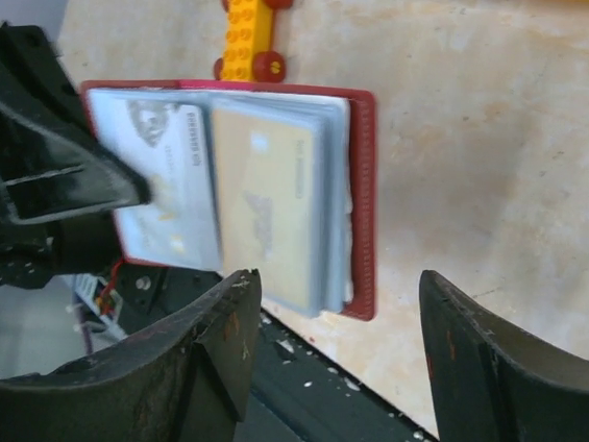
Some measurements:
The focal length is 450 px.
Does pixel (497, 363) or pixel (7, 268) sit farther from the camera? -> Pixel (7, 268).
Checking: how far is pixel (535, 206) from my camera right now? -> 25 centimetres.
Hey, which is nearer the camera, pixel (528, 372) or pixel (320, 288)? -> Pixel (528, 372).
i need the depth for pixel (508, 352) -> 8 centimetres.
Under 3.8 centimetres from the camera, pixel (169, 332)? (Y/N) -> N.
